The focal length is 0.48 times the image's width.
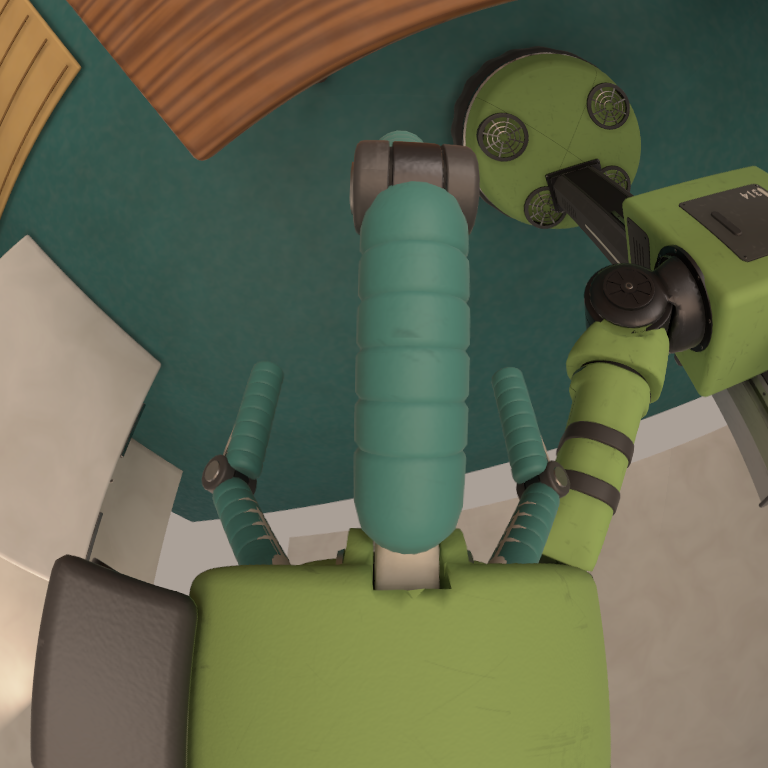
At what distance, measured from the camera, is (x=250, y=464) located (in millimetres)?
117

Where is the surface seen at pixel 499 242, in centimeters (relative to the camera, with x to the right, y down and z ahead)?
(42.6, -52.2, 124.9)

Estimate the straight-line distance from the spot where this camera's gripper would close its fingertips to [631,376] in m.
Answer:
0.256

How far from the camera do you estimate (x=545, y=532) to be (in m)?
0.098

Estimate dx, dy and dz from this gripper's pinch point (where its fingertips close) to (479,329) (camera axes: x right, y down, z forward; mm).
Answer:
(417, -216, 1444)

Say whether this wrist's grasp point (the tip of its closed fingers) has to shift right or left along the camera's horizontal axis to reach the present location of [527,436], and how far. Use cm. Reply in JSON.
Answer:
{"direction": "right", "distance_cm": 4.9}

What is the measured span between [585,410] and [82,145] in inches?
66.88

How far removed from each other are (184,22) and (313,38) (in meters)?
0.155

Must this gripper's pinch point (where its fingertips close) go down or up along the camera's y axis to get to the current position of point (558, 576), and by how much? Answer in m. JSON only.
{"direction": "down", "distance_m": 0.050}

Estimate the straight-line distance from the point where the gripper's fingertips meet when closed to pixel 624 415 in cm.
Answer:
24.1

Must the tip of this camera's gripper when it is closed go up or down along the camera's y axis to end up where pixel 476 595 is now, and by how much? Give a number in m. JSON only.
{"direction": "down", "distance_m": 0.048}

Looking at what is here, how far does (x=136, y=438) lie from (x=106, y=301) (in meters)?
1.370

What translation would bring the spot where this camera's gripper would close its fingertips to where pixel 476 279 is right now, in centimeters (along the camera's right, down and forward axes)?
(36.0, -38.6, 125.0)

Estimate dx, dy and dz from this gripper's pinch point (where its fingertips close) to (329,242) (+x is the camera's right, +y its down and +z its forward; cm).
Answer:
(-20.1, -49.2, 114.0)

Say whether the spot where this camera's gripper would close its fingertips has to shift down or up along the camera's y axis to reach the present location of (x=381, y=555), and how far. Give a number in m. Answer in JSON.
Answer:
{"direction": "down", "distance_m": 0.045}

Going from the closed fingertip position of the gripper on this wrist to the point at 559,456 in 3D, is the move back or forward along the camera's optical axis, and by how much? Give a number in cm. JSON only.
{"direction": "forward", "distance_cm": 15.4}

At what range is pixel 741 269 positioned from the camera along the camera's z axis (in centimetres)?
22.3

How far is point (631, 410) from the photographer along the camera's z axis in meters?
0.261

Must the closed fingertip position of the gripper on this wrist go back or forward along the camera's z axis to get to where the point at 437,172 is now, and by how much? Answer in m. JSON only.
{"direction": "back", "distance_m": 0.089}

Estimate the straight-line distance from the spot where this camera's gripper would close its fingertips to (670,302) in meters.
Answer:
0.313
